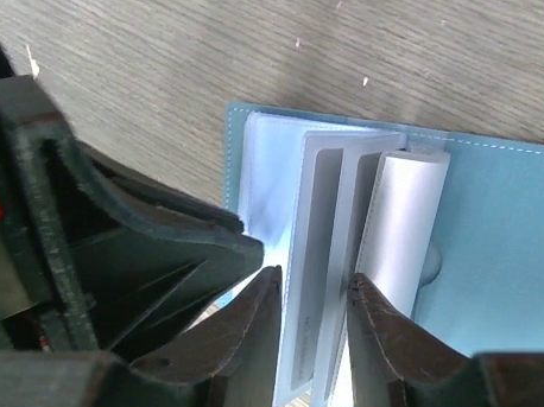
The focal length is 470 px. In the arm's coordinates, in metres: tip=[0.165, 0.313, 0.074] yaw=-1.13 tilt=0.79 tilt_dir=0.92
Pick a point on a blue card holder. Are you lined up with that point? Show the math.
Blue card holder: pixel (526, 208)
Spot straight below the gripper: (312, 281)
Error right in the image ≈ 0.060 m
Error up in the image ≈ 0.020 m
Image right, in the arm's axes = (cos(yaw), sin(yaw)) = (cos(-1.13), sin(-1.13)) = (0.427, -0.904)
Image up, in the arm's axes = (-sin(yaw), cos(yaw)) = (0.904, 0.427)
Move = error right × image right + error up × image up = 0.060 × (0.427, -0.904) + 0.020 × (0.904, 0.427) = (0.044, -0.046) m
Goal = tip + move = (0.165, 0.313) + (0.044, -0.046) = (0.209, 0.267) m
Length of the move = √(0.044² + (-0.046)²) = 0.064 m
Lined up (within 0.02 m)? 0.064 ≥ 0.02, so no
